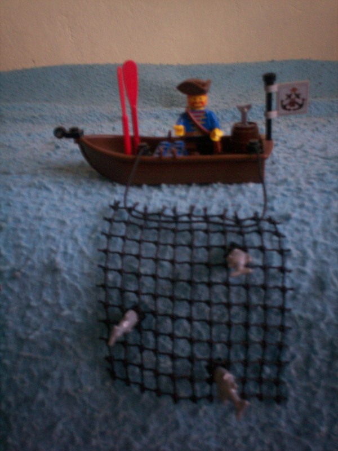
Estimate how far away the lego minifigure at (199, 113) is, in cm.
25.6
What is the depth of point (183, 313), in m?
0.215
